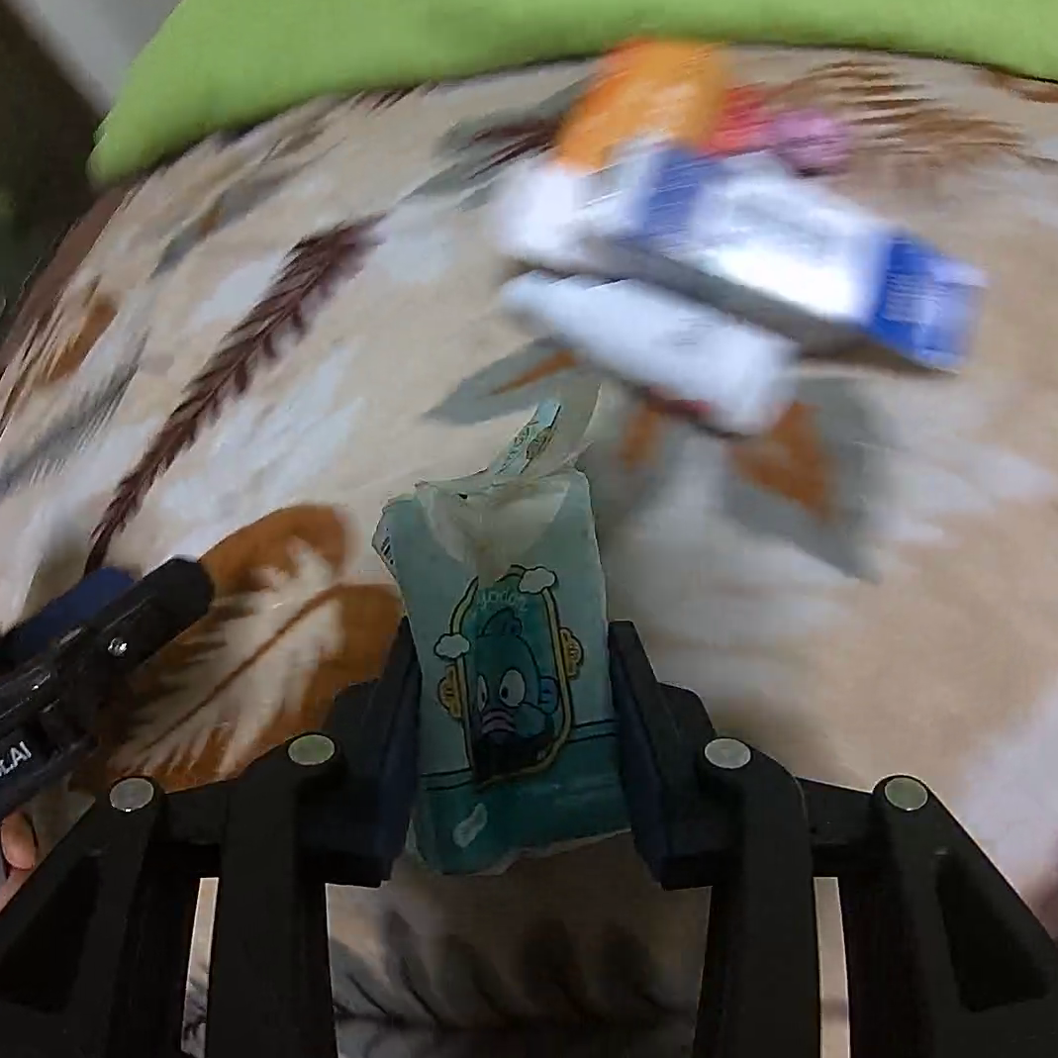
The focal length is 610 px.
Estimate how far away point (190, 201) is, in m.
0.418
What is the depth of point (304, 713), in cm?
16.4
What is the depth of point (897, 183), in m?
0.187
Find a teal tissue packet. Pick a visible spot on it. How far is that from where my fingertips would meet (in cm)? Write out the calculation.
Where the fingertips would meet: at (517, 645), depth ≈ 12.9 cm
Teal tissue packet: at (509, 646), depth ≈ 9.9 cm
Ahead = object depth - fingertip depth = 9.9 - 12.9 = -3.0 cm
Right of the fingertips ≈ -0.2 cm
Down from the fingertips ≈ -0.9 cm
Total distance = √(ahead² + right² + down²) = √((-3.0)² + (-0.2)² + (-0.9)²) = 3.1 cm
